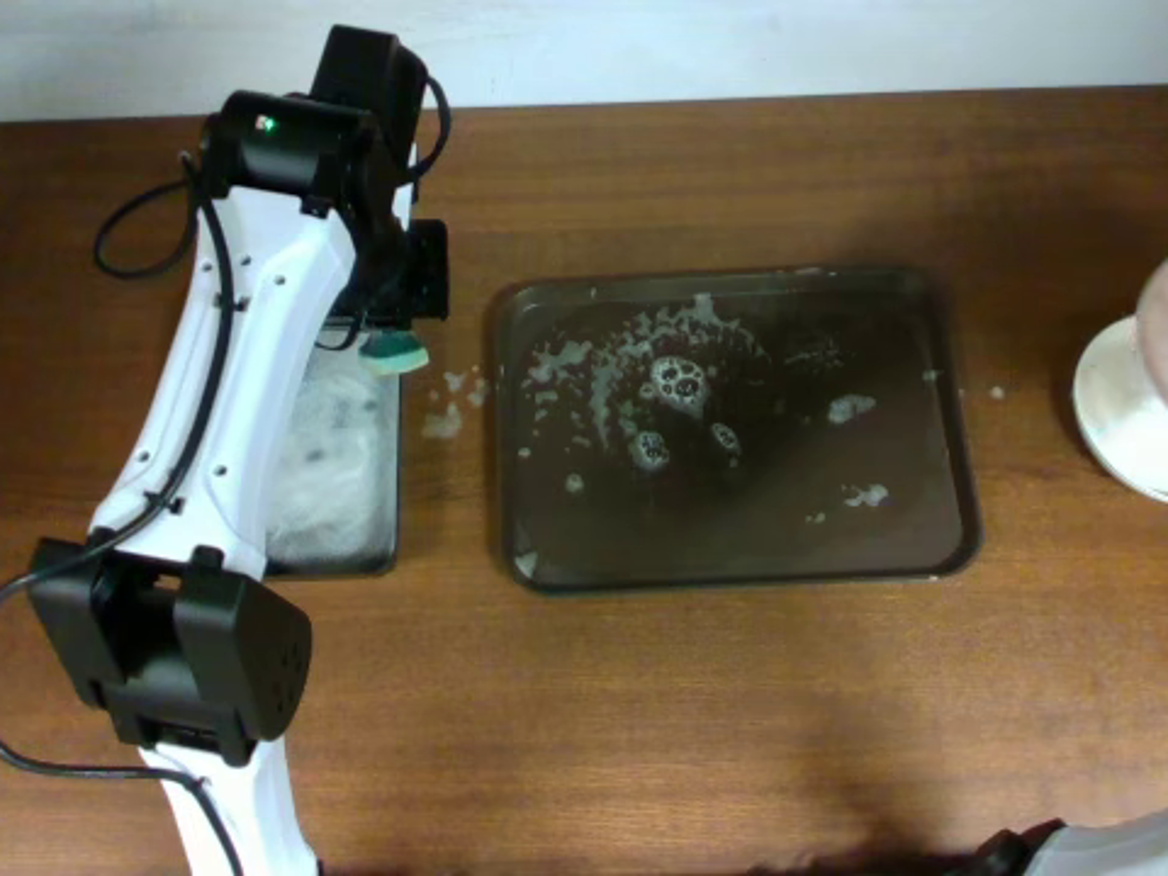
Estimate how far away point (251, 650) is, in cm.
47.6
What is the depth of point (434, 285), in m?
0.709
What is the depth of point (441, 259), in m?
0.713
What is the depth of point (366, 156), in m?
0.538
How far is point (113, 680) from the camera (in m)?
0.499
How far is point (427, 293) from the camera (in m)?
0.708
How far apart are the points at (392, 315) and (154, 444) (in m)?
0.245
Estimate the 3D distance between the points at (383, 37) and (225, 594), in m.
0.322
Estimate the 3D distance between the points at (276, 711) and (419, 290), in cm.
29.3
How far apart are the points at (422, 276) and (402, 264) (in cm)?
3.1
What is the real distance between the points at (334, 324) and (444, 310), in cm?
7.2
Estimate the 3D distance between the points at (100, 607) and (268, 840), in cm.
18.8
